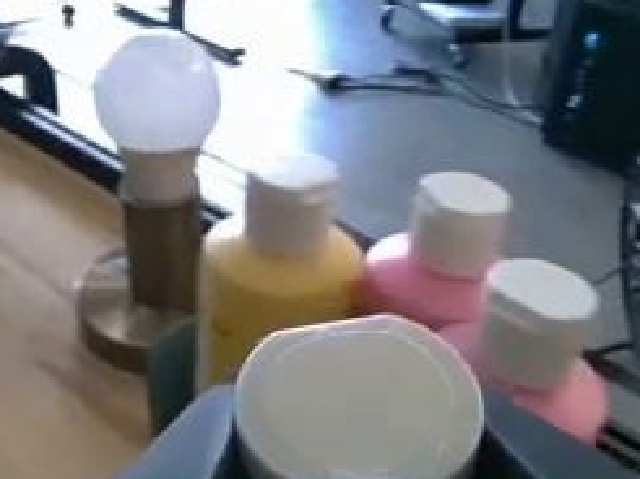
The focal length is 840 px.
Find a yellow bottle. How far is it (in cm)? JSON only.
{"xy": [282, 259], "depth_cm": 25.2}
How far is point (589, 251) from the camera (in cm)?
229.0
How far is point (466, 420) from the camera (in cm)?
8.9
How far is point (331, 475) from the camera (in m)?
0.084
